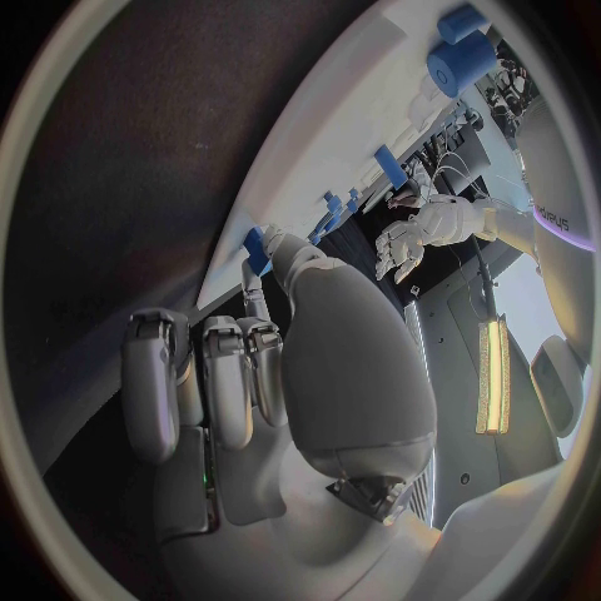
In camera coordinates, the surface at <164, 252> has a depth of 7.1 centimeters.
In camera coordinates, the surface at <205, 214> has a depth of 7.9 centimeters.
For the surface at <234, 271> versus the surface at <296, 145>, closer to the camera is the surface at <296, 145>.
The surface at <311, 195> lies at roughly 11.3 centimeters from the camera.
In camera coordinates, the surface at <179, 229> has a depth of 7.0 centimeters.
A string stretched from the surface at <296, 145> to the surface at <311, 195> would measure 5.2 centimeters.
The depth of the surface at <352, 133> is 7.4 centimeters.
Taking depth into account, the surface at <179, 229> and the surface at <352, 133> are 10.2 centimeters apart.
